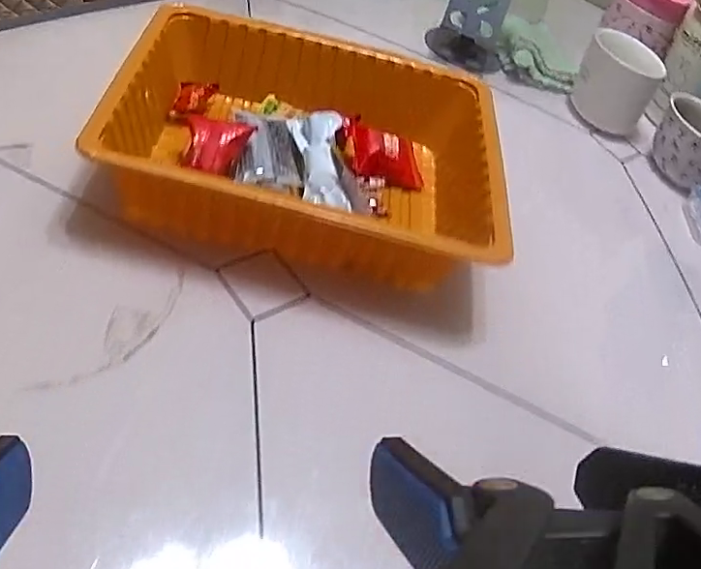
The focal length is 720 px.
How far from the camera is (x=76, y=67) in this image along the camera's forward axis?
566 millimetres

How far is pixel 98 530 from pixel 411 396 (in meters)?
0.200

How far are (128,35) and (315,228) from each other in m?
0.312

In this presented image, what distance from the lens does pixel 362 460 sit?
1.304 ft

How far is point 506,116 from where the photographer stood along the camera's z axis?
685 millimetres

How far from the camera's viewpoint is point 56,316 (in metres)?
0.401

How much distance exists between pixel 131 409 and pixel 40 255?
0.126 m

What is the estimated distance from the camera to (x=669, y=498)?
9.6 cm

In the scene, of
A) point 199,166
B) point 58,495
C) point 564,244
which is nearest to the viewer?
point 58,495

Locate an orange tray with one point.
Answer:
[452, 241]

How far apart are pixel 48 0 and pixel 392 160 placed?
916 mm

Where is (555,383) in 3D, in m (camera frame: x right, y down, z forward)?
(0.141, 0.066, 0.475)

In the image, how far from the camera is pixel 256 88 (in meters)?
0.577

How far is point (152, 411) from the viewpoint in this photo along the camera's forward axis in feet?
1.247

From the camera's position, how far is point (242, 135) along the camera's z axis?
0.495 metres

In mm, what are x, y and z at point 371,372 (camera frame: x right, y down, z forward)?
(13, 53, 440)

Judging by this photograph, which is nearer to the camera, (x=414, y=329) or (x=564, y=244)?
(x=414, y=329)

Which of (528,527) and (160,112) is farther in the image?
(160,112)
